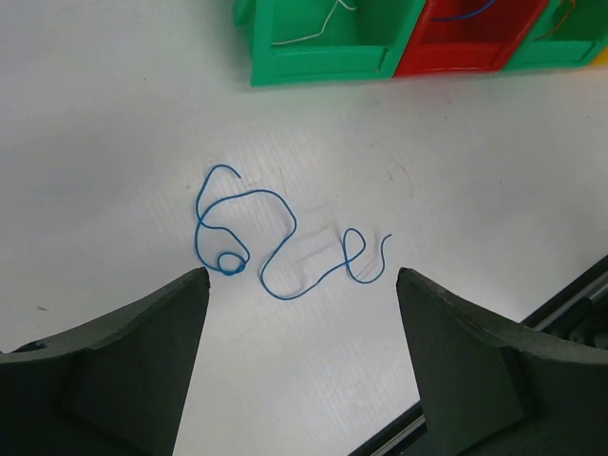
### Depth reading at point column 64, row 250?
Around 264 mm.

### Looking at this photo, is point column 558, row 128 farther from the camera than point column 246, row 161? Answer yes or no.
yes

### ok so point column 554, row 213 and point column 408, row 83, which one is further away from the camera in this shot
Point column 554, row 213 sits farther back.

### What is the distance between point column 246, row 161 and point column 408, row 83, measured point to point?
They're about 174 mm apart.

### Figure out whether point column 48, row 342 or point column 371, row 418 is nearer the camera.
The closer one is point column 48, row 342.

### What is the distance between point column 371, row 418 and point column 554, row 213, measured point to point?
The distance is about 318 mm.

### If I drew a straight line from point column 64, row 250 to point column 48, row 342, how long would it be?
Roughly 222 mm.

